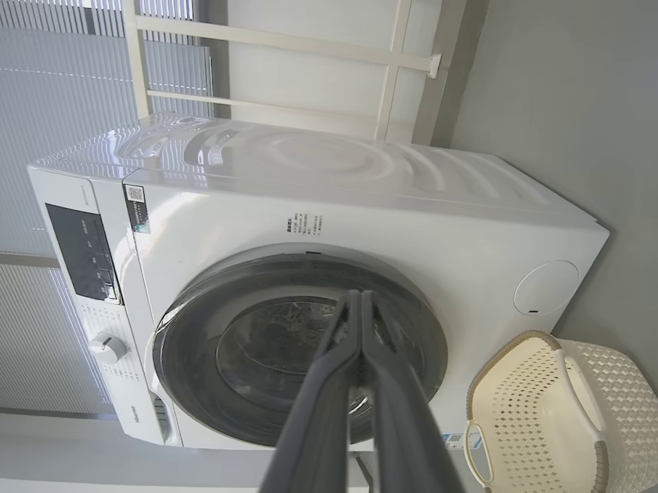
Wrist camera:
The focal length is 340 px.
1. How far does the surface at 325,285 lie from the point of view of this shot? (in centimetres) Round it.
43cm
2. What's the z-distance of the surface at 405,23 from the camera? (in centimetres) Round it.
102cm
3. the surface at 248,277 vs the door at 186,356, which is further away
The door at 186,356
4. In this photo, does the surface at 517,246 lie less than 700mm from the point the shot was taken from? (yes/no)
Yes
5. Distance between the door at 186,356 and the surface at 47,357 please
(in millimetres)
1708mm
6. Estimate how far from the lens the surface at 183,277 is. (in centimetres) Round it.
46cm
